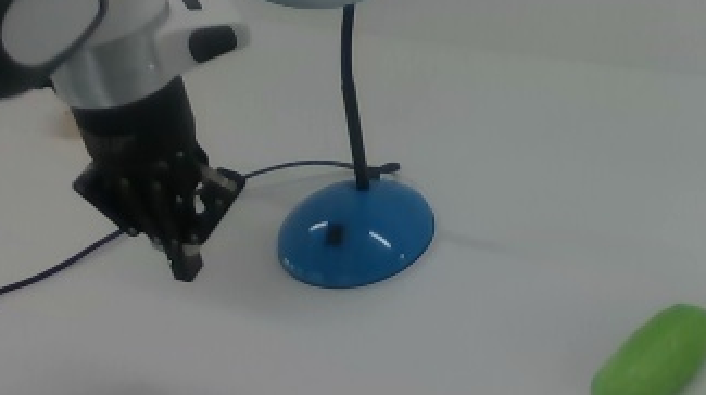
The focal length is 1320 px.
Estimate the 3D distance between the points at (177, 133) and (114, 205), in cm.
10.0
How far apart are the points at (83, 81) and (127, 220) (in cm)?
15.4
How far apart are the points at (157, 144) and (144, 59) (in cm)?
6.7
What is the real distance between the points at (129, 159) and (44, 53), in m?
0.146
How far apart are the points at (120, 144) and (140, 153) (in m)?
0.014
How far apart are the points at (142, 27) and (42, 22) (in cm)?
9.4
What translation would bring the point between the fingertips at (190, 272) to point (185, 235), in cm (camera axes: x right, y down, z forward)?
0.5, -3.1, -3.7
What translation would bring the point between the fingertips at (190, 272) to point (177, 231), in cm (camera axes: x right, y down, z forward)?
0.0, -3.5, -4.4
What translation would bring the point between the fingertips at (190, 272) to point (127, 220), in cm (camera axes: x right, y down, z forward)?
-3.8, -4.2, -3.4
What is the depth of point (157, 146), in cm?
87.2
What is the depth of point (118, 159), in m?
0.871
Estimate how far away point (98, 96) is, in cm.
83.3
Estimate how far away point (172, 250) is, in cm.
95.6
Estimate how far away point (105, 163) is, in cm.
87.8
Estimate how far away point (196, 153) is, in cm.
90.7
